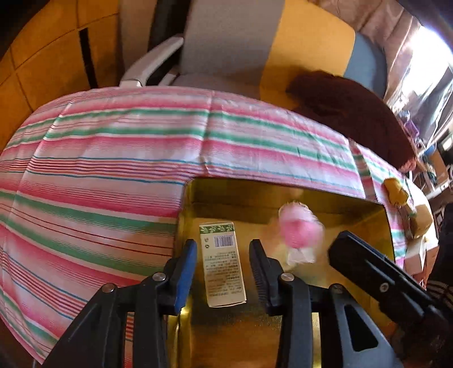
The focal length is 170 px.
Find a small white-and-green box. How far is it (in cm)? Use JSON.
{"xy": [222, 263], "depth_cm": 13.0}
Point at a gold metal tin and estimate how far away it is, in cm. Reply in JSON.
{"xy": [365, 224], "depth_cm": 20.4}
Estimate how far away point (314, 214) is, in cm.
20.3
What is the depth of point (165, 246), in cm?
16.1
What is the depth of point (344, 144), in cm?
30.0
